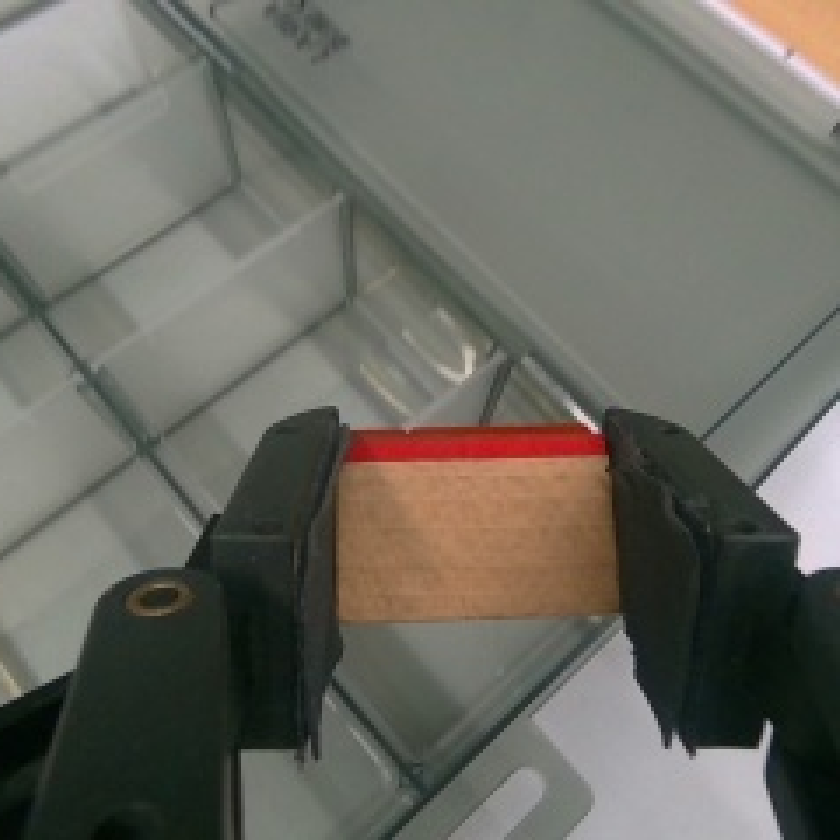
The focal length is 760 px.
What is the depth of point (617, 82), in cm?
22.1
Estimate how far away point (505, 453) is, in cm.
8.6
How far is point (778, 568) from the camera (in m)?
0.066
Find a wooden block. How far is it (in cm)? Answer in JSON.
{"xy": [474, 505], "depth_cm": 8.4}
